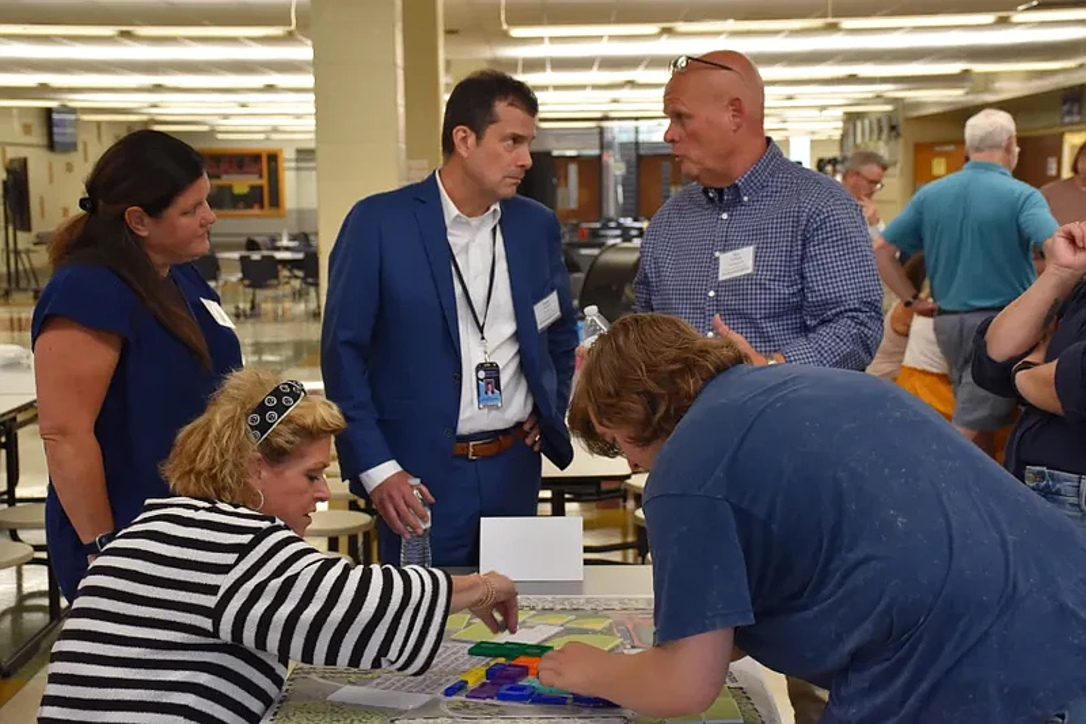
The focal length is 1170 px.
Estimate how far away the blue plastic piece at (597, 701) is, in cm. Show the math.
Endpoints: (571, 699), (618, 706)
True size ≈ 6.6 cm
Size in pixels = sqrt((618 - 571)^2 + (706 - 699)^2) = 48 px
Depth = focal length * true size / size in pixels = 1170 * 6.6 / 48 = 160.9 cm
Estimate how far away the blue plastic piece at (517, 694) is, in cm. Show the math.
Endpoints: (497, 691), (534, 693)
True size ≈ 5.3 cm
Size in pixels = sqrt((534 - 497)^2 + (693 - 691)^2) = 37 px
Depth = focal length * true size / size in pixels = 1170 * 5.3 / 37 = 167.6 cm
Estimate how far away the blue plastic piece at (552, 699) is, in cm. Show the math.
Endpoints: (531, 696), (569, 701)
True size ≈ 5.4 cm
Size in pixels = sqrt((569 - 531)^2 + (701 - 696)^2) = 38 px
Depth = focal length * true size / size in pixels = 1170 * 5.4 / 38 = 166.3 cm
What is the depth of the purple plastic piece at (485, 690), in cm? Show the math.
Endpoints: (466, 694), (495, 696)
True size ≈ 4.3 cm
Size in pixels = sqrt((495 - 466)^2 + (696 - 694)^2) = 29 px
Depth = focal length * true size / size in pixels = 1170 * 4.3 / 29 = 173.5 cm
